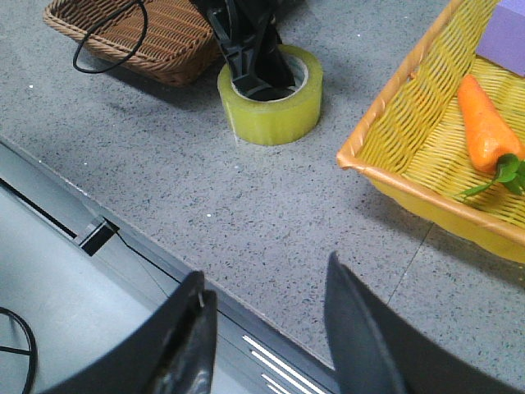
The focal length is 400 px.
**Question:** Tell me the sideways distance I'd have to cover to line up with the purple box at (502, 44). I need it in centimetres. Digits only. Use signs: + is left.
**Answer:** -25.1

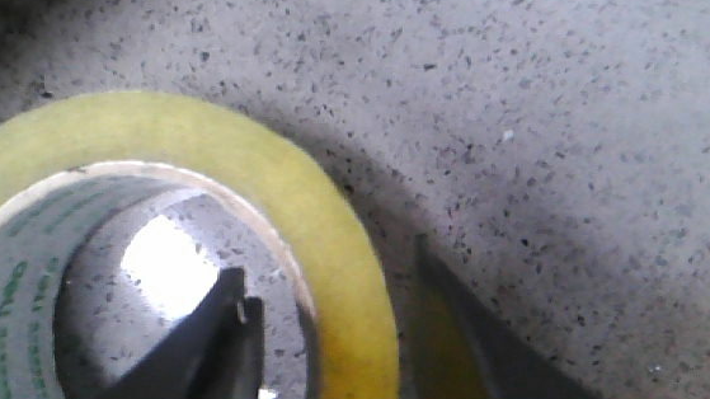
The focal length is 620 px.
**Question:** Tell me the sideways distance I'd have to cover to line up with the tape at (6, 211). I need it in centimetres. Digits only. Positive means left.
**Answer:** 6.7

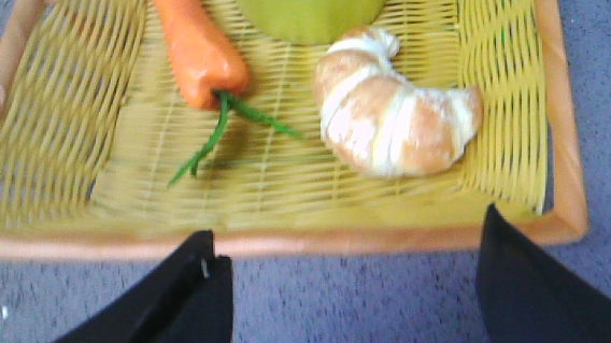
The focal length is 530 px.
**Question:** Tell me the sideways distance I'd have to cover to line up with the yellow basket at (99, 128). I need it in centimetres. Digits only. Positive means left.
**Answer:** 14.6

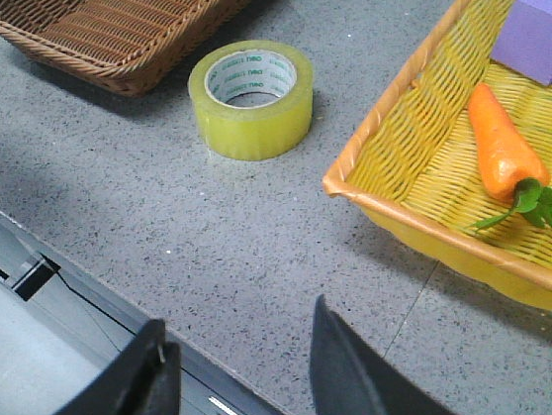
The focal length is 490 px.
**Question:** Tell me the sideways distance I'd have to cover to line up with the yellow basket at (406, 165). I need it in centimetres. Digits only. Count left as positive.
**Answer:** -12.7

